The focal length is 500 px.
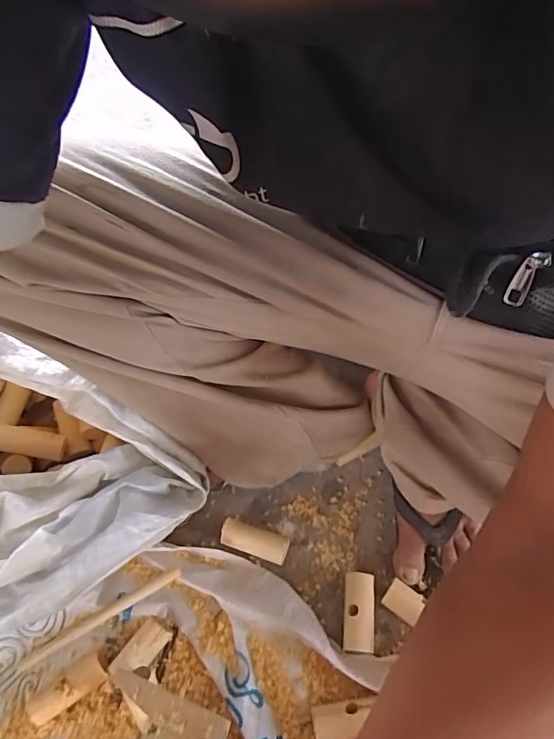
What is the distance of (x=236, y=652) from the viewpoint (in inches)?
19.93

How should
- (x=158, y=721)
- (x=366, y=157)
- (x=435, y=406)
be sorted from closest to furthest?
(x=366, y=157)
(x=158, y=721)
(x=435, y=406)

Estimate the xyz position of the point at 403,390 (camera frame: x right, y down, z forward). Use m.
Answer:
(0.138, 0.023, 0.542)

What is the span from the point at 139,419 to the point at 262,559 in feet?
0.702

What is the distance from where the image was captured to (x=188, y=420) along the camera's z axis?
0.505 m

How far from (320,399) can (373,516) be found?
0.161 meters

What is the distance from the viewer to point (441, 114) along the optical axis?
204 millimetres

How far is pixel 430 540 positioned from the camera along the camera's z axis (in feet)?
1.754

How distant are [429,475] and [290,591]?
0.194 m

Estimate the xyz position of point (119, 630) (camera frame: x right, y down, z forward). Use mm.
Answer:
(-169, 282, 534)

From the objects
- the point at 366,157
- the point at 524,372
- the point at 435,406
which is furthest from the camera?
the point at 435,406

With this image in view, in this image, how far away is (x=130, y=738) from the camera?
0.469m

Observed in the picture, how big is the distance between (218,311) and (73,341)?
0.116 m

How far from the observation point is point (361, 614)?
511 mm

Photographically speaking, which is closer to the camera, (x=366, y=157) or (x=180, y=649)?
(x=366, y=157)

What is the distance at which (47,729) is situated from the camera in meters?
0.480

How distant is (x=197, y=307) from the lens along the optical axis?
384 millimetres

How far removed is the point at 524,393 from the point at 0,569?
456mm

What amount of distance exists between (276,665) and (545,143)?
50.6cm

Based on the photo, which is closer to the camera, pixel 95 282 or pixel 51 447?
pixel 95 282

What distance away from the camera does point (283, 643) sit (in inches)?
20.13

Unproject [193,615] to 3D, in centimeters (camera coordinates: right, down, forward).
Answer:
(-8.9, 26.4, 53.1)

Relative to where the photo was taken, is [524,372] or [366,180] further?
[524,372]
